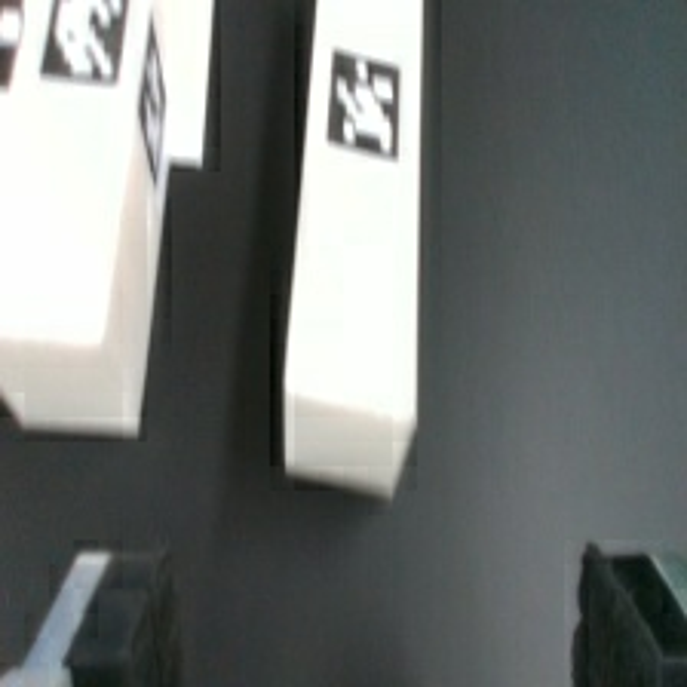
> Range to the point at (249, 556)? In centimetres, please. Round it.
13 cm.
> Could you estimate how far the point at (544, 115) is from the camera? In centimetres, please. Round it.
18 cm.
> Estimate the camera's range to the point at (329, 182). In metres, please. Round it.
0.12 m.
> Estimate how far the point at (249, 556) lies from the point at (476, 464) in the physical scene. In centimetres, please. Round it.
7 cm.
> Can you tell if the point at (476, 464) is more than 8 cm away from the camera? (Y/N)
Y.
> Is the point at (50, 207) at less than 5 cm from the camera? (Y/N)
N.
